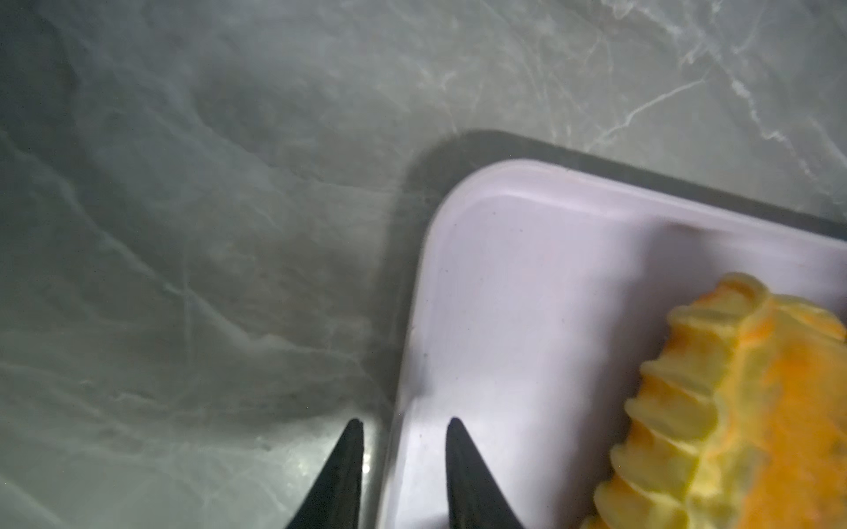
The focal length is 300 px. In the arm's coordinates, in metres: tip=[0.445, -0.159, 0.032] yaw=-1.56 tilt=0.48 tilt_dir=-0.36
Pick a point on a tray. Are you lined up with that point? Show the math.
Tray: at (563, 258)
Going straight down, the gripper lands at: (397, 413)
Gap right in the picture ≈ 0.066 m
Gap up in the picture ≈ 0.053 m
Picture right, in the arm's axes = (cos(yaw), sin(yaw)) = (cos(-1.56), sin(-1.56)) = (0.011, -1.000)
Picture up, in the arm's axes = (-sin(yaw), cos(yaw)) = (1.000, 0.011)
Move = gap right · picture right + gap up · picture up = 0.066 · (0.011, -1.000) + 0.053 · (1.000, 0.011) = (0.054, -0.065) m
Goal = tip + move = (0.445, -0.159) + (0.054, -0.065) = (0.499, -0.224) m
Length of the move = √(0.054² + (-0.065)²) = 0.085 m
Lined up (within 0.02 m)? 0.085 ≥ 0.02, so no
